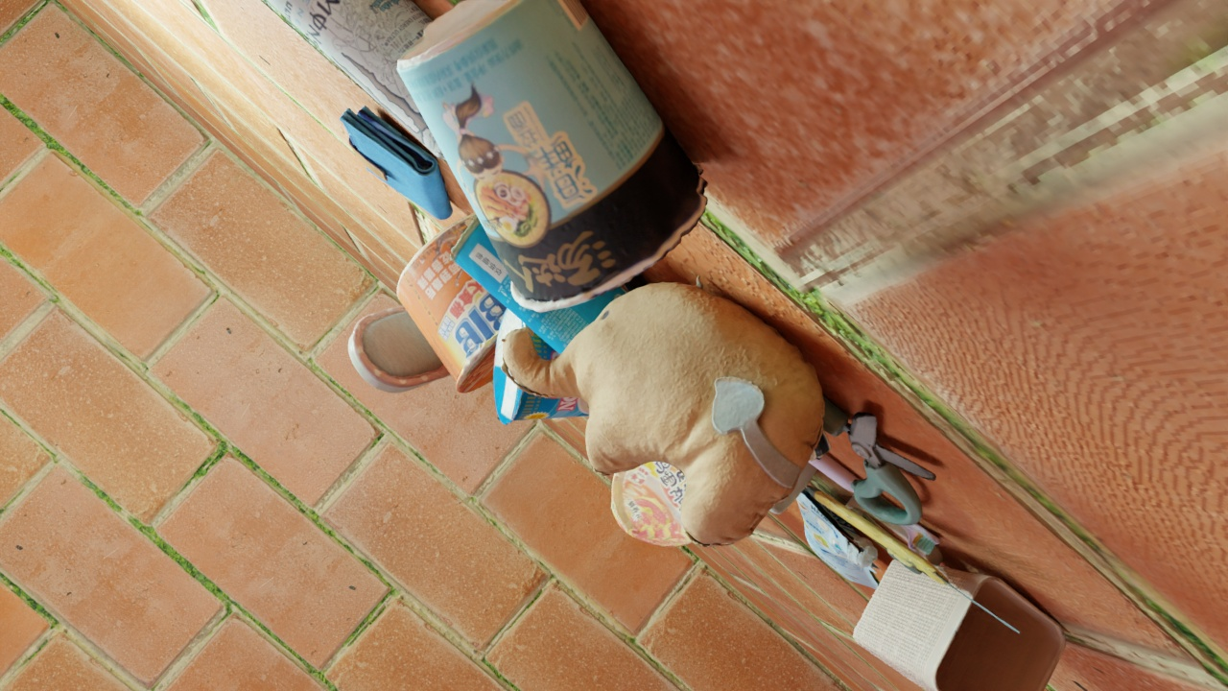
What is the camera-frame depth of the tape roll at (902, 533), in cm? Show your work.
Edges: (851, 497), (943, 559)
Physical size across the view: about 9.2 cm
Size in pixels = sqrt((943 - 851)^2 + (559 - 497)^2) = 111 px
Focal length: about 880 px
Distance = focal length * physical size / size in pixels = 880 * 9.2 / 111 = 72.9 cm
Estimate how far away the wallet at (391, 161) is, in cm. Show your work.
Edges: (340, 117), (449, 200)
Physical size across the view: about 13.6 cm
Size in pixels = sqrt((449 - 340)^2 + (200 - 117)^2) = 137 px
Distance = focal length * physical size / size in pixels = 880 * 13.6 / 137 = 87.4 cm
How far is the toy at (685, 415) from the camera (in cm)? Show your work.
Edges: (520, 329), (720, 545)
Physical size across the view: about 18.8 cm
Size in pixels = sqrt((720 - 520)^2 + (545 - 329)^2) = 294 px
Distance = focal length * physical size / size in pixels = 880 * 18.8 / 294 = 56.3 cm
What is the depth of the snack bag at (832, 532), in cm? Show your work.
Edges: (796, 505), (874, 571)
Physical size across the view: about 9.4 cm
Size in pixels = sqrt((874 - 796)^2 + (571 - 505)^2) = 102 px
Distance = focal length * physical size / size in pixels = 880 * 9.4 / 102 = 81.1 cm
